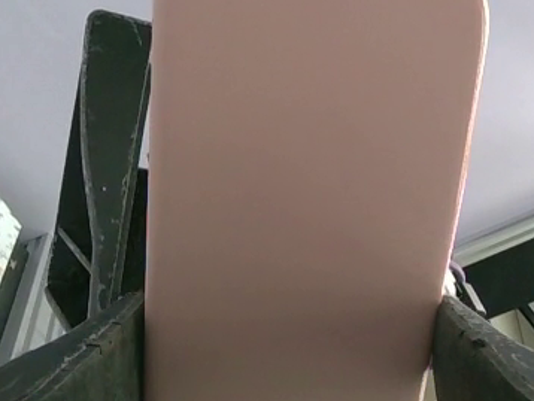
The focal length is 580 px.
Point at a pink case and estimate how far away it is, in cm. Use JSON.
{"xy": [319, 54], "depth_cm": 12.1}
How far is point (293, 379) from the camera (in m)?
0.142
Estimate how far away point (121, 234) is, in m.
0.168
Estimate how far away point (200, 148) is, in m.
0.123
